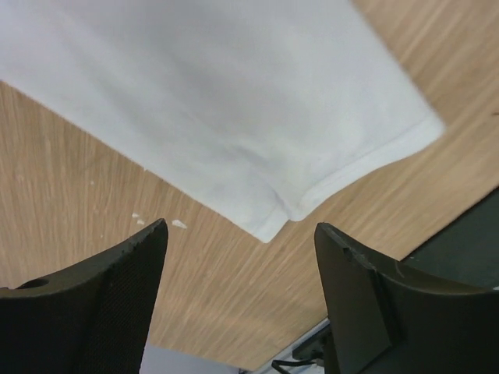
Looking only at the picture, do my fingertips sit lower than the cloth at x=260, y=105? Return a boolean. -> true
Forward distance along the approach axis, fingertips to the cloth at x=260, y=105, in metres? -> 0.100 metres
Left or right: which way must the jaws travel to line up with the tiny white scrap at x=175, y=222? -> left
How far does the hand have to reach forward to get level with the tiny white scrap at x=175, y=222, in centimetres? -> 9.0 centimetres
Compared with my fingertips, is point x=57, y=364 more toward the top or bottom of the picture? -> bottom
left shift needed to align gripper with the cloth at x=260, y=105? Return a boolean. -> false
